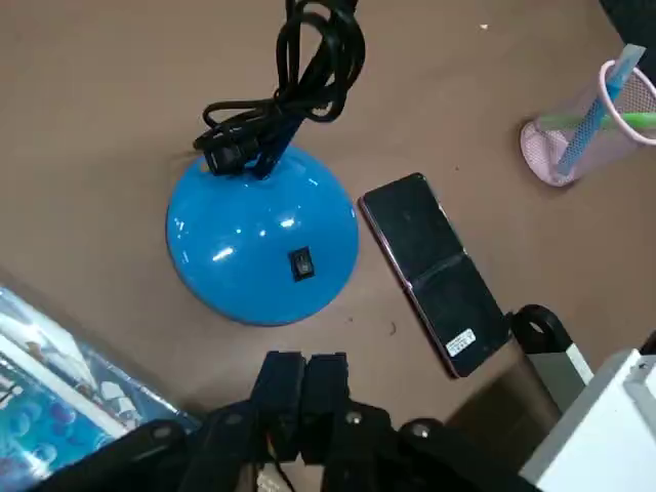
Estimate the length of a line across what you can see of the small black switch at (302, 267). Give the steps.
Physical size ≈ 1.9 cm
Opposite edges: (298, 249), (305, 278)
Apparent size = sqrt((305 - 298)^2 + (278 - 249)^2) = 30 px
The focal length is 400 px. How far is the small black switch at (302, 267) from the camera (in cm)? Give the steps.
Distance from the camera = focal length * physical size / apparent size = 400 * 1.9 / 30 = 25.3 cm
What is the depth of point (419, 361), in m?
0.313
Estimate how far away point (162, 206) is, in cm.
26.9
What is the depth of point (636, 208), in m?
0.487
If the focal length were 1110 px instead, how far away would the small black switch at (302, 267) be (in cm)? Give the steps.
Distance from the camera = focal length * physical size / apparent size = 1110 * 1.9 / 30 = 70.3 cm
